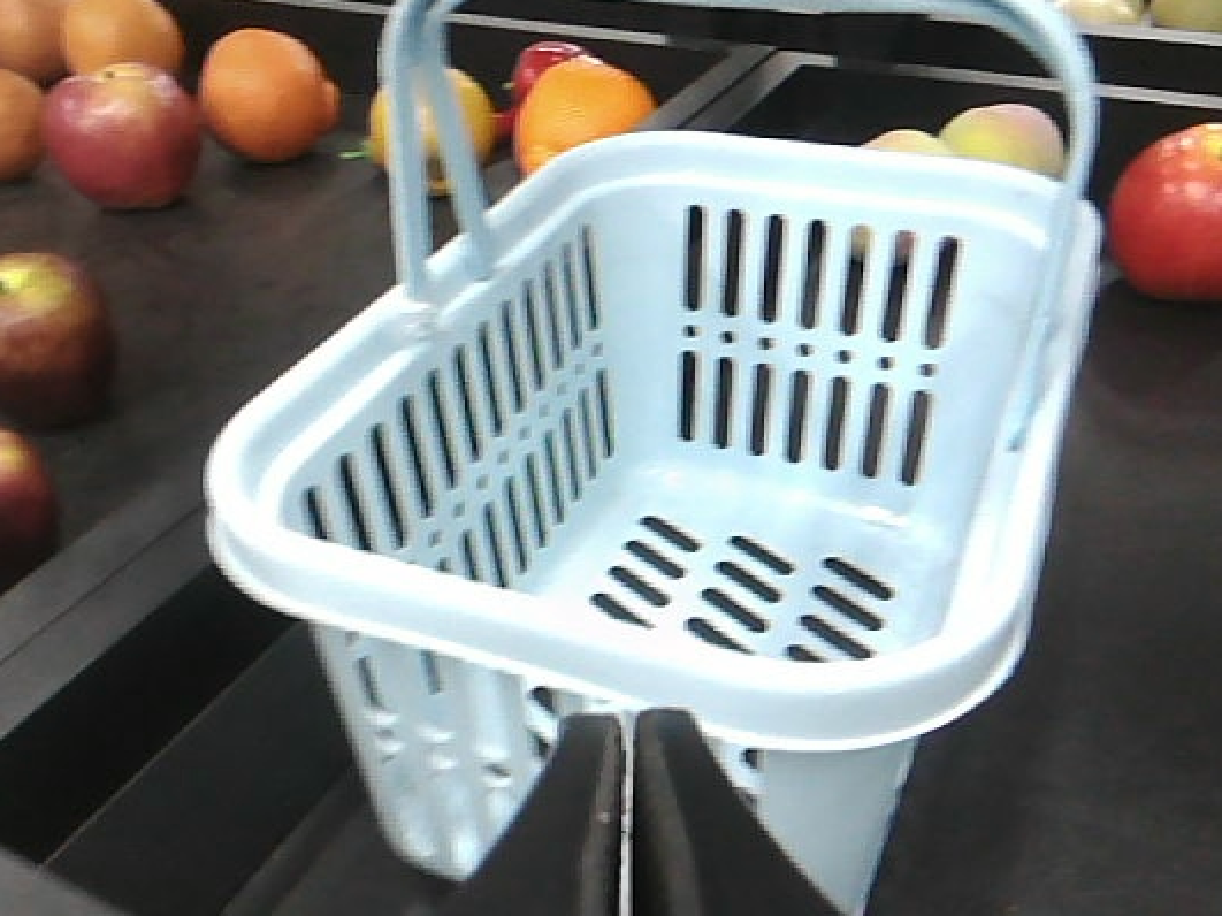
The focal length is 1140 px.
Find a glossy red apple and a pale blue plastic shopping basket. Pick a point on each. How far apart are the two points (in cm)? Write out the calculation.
Glossy red apple: pixel (1209, 208), depth: about 58.9 cm
Pale blue plastic shopping basket: pixel (489, 387), depth: about 40.6 cm
Gap in the image plane: about 36.7 cm
Depth gap = 58.9 - 40.6 = 18.3 cm
Distance = sqrt(gap in the image plane^2 + depth gap^2) = sqrt(36.7^2 + 18.3^2) = 41.0 cm
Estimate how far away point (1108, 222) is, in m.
0.631
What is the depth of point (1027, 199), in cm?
38.4
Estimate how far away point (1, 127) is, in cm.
82.4
